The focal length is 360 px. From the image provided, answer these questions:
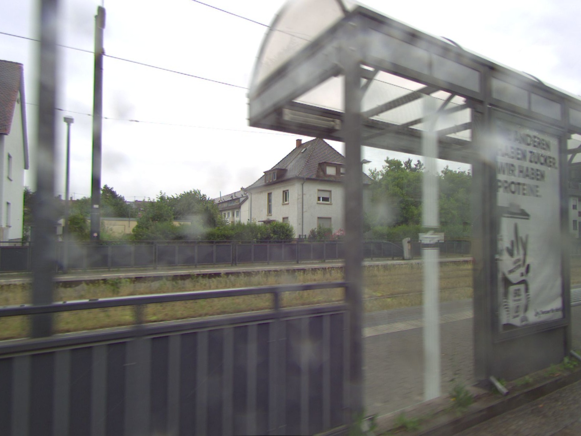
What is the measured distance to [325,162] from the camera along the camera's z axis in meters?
39.5

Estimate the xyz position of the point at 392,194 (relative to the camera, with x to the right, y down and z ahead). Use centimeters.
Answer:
(925, -206, 3288)

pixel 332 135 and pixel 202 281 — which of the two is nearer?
pixel 332 135

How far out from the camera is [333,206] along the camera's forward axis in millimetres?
39371

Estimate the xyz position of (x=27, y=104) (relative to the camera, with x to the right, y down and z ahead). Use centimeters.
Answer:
(-104, -43, 138)

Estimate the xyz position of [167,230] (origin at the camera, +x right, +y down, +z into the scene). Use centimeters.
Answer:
(-644, 63, 1840)

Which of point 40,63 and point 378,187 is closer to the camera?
point 40,63

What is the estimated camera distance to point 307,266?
12.4m

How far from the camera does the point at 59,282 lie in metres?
8.48

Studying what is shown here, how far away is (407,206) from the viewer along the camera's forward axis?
1317 inches

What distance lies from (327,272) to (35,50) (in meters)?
11.8

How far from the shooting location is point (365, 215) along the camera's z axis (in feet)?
121

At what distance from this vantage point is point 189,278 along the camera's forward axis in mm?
10226

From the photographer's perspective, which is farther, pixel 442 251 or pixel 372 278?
pixel 442 251

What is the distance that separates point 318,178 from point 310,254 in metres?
23.3

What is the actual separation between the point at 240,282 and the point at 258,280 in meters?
0.75

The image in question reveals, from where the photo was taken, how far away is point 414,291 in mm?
9064

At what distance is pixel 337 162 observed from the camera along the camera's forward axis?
4003 cm

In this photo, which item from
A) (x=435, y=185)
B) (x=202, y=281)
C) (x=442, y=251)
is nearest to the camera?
(x=202, y=281)

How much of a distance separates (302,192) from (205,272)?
27.4m

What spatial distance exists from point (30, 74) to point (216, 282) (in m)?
9.34

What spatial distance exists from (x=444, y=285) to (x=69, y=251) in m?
11.1

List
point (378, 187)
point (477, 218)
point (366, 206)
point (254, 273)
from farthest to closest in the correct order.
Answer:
point (366, 206) → point (378, 187) → point (254, 273) → point (477, 218)
